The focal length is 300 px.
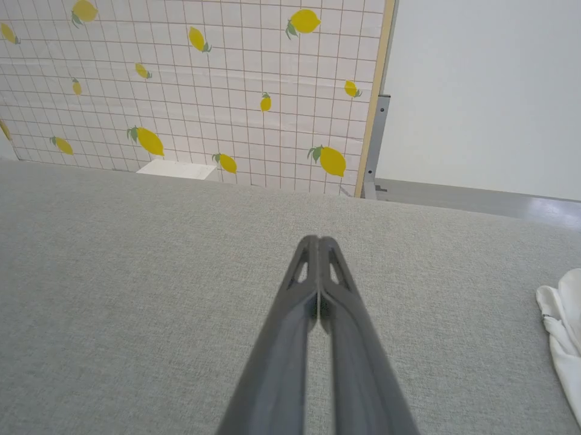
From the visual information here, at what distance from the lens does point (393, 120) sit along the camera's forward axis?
3.097 ft

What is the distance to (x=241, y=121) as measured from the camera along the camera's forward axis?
2.907 feet

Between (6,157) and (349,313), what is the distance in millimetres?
1542

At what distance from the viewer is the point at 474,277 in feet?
0.916

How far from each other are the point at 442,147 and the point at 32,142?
143.1cm

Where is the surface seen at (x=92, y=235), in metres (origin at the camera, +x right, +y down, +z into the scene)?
(-0.202, 0.018, 0.312)

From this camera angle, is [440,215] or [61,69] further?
[61,69]

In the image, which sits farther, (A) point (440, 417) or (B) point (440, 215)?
(B) point (440, 215)

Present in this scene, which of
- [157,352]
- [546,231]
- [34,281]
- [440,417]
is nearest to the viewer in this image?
[440,417]

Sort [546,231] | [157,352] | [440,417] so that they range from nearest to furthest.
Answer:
[440,417], [157,352], [546,231]

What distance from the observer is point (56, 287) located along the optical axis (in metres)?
0.252

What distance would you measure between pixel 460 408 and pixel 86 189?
46.1 cm

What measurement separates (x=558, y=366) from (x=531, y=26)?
0.932 m

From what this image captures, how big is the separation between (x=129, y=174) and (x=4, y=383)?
0.310 metres

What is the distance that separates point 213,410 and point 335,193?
800 mm

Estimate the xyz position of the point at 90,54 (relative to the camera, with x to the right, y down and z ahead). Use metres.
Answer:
(-0.572, -0.468, 0.858)

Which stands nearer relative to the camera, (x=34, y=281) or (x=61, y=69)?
(x=34, y=281)

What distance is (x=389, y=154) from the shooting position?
1.013 meters

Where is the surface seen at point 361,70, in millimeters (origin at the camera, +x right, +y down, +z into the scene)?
(182, -376, 748)

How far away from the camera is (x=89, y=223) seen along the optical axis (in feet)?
1.079

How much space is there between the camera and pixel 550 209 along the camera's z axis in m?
1.017

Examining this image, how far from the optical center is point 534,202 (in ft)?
3.319

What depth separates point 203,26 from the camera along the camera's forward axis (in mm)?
765
